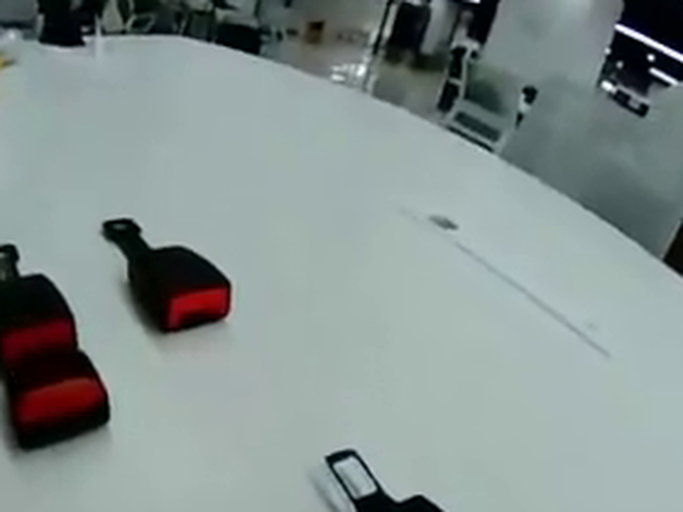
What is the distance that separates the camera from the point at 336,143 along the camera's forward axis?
843 mm

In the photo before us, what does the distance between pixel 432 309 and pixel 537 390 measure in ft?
0.367

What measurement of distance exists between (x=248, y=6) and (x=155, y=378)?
17.886ft

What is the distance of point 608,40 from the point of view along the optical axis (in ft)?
14.009

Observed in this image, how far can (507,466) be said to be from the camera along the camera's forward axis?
0.976 ft

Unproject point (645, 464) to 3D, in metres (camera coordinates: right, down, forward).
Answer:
(0.256, 0.149, 0.348)

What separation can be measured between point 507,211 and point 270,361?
588 mm

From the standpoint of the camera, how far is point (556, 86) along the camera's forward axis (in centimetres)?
120.6

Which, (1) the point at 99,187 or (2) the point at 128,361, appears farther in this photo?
(1) the point at 99,187

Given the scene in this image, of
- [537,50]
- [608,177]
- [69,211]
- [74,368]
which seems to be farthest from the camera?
[537,50]

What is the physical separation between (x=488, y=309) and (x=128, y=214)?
0.341m

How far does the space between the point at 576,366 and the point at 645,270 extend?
53.7cm

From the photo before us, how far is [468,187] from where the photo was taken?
33.20 inches

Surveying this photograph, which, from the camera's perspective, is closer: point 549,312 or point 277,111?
point 549,312

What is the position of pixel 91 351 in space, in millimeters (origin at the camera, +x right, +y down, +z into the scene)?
(-148, 52, 280)

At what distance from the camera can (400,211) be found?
634 millimetres

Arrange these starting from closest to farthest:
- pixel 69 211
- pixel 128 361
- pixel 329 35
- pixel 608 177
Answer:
pixel 128 361, pixel 69 211, pixel 608 177, pixel 329 35

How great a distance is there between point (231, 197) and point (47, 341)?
1.009 ft

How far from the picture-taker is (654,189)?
100.6 cm

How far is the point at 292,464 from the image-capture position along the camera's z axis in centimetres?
25.1

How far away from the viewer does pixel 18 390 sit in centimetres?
20.1

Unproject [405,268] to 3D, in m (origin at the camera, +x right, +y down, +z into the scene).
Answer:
(0.060, 0.010, 0.493)

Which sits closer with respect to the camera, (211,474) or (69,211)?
(211,474)
